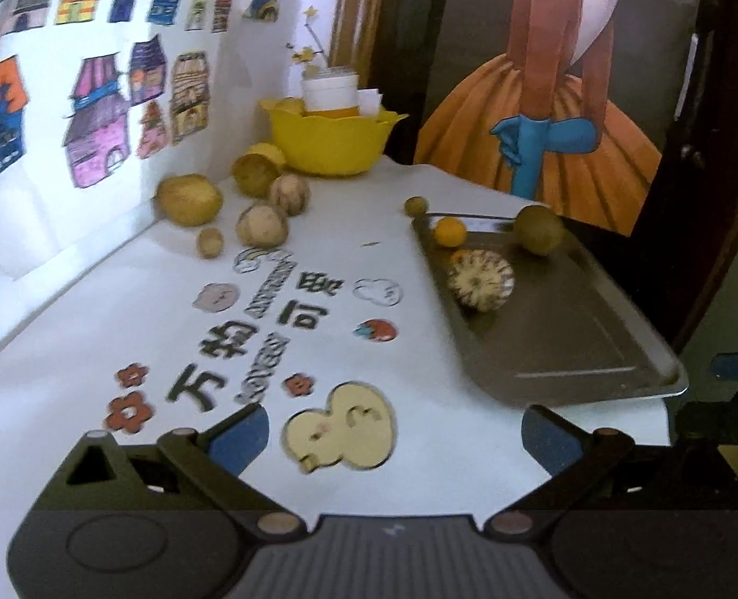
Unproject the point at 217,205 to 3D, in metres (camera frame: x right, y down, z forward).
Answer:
(-0.159, -0.099, 0.388)

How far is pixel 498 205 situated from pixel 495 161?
1.101 feet

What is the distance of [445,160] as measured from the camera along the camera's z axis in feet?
2.91

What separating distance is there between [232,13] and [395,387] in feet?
1.55

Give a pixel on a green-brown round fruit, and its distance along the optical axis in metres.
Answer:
(538, 230), 0.405 metres

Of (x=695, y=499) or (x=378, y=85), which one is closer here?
(x=695, y=499)

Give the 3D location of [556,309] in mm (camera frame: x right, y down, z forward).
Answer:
(175, 9, 343)

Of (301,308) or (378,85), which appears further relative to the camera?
(378,85)

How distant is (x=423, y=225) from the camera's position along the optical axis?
17.70 inches

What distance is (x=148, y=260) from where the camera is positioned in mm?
323

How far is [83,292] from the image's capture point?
0.27 m

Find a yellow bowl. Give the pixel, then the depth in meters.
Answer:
[329, 141], 0.508 meters

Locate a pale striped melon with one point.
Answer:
[480, 280]

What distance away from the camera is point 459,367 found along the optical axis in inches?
10.53

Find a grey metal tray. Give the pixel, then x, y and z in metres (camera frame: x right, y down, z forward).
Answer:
(594, 348), at (0.191, 0.041, 0.298)

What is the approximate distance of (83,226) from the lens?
0.887 feet

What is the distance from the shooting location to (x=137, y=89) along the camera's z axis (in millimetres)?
282

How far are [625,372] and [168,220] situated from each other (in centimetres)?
46.7

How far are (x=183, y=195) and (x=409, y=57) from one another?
2.124 feet

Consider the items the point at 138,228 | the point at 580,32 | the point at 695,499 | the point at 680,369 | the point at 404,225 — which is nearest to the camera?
the point at 695,499

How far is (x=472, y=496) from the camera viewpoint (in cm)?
18.4
